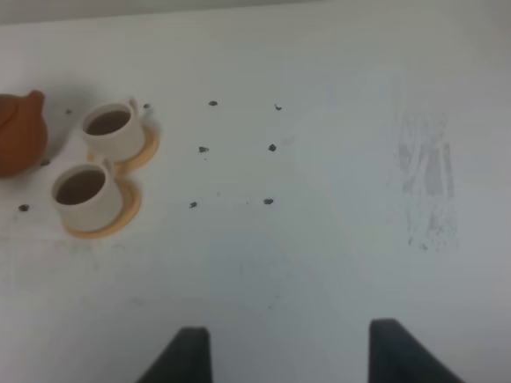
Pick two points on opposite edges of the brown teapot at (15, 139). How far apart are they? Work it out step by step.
Physical size ≈ 7.3 cm
Edge pixels: (15, 96), (15, 173)
Size in the image = 173 - 96 = 77 px
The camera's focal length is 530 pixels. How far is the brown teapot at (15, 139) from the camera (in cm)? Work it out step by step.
Distance = focal length · physical size / size in the image = 530 · 7.3 / 77 = 50.2 cm
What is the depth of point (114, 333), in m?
0.415
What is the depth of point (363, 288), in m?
0.408
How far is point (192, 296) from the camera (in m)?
0.426
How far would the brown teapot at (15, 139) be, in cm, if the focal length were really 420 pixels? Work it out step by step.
Distance = focal length · physical size / size in the image = 420 · 7.3 / 77 = 39.8 cm
